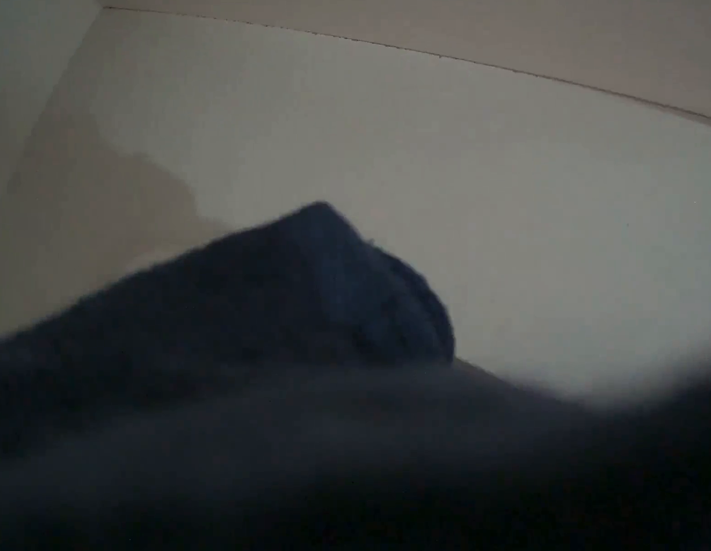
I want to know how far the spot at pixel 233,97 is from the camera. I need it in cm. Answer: approx. 28.2 centimetres
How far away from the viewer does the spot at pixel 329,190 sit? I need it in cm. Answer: approx. 23.8 centimetres
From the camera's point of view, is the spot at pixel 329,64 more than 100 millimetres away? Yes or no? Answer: yes
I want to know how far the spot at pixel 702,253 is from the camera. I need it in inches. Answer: approx. 6.4 inches
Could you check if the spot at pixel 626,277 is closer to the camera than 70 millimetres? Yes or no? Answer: no
